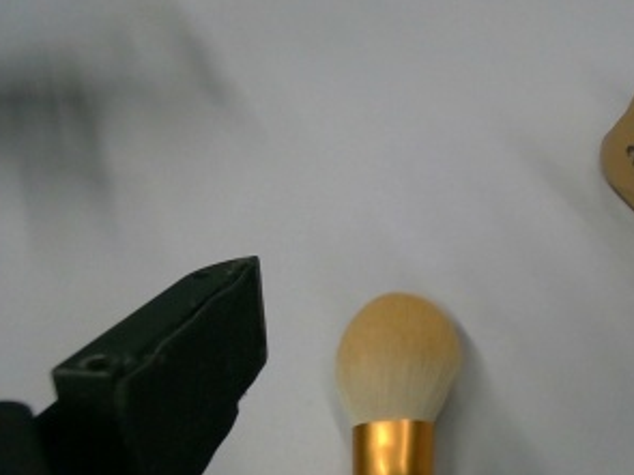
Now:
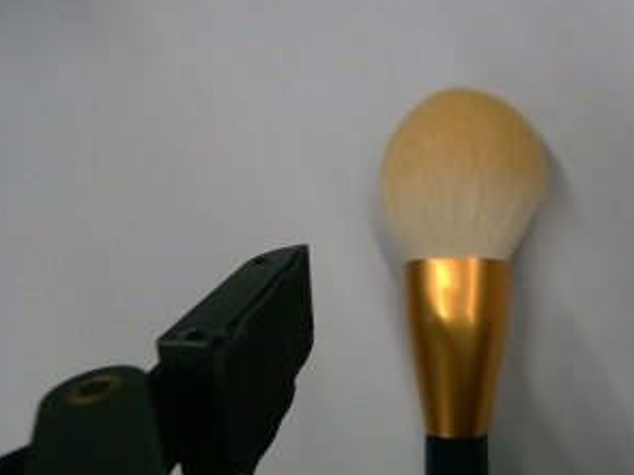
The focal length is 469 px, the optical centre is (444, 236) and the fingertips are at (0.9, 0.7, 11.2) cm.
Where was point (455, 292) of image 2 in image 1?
[391, 448]
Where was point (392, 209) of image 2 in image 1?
[344, 384]
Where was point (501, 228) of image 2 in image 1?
[426, 396]
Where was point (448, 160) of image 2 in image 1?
[385, 345]
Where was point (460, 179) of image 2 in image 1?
[394, 359]
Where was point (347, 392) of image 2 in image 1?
out of view
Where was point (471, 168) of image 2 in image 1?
[402, 351]
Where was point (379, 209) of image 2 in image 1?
[335, 387]
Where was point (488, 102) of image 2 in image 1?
[416, 302]
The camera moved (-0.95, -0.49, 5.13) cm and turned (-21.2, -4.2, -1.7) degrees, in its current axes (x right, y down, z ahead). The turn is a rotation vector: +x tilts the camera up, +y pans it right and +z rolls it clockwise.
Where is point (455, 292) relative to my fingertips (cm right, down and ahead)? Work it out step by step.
Same point in image 1: (391, 448)
Lens distortion: small, but the point shifts too little to triangulate reliably
Estimated depth ≈ 12.0 cm
Right of the camera = (x - centre x) * depth / focal length = (455 - 444) * 12.0 / 469 = 0.3 cm
Down from the camera = (y - centre y) * depth / focal length = (292 - 236) * 12.0 / 469 = 1.4 cm
Offset = (right, down, depth) - fingertips = (0.3, 1.4, 12.0) - (0.9, 0.7, 11.2) = (-0.6, 0.7, 0.8) cm
Is that point where the fingertips would close? yes
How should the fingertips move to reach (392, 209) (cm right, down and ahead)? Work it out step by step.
Same point in image 1: (344, 384)
Lens distortion: small
With the camera's turn undone = (344, 384) rotated by (21.2, 4.2, 1.7) degrees = (382, 203)
Shift in x = 382 - 392 = -10 px
Pixels from centre = 382 - 444 = -62 px
Depth = (focal length * move right - pixels from centre * move ahead) / shift = (469 * (-0.95) - (-62) * 5.13) / (-10) = (-445.55 - (-318.06)) / (-10) = -127.49 / (-10) = 12.7 cm
Right of the camera = (x - centre x) * depth / focal length = (392 - 444) * 12.7 / 469 = -1.4 cm
Down from the camera = (y - centre y) * depth / focal length = (209 - 236) * 12.7 / 469 = -0.7 cm
Offset = (right, down, depth) - fingertips = (-1.4, -0.7, 12.7) - (0.9, 0.7, 11.2) = (-2.3, -1.4, 1.5) cm
Is that point where the fingertips would close? no
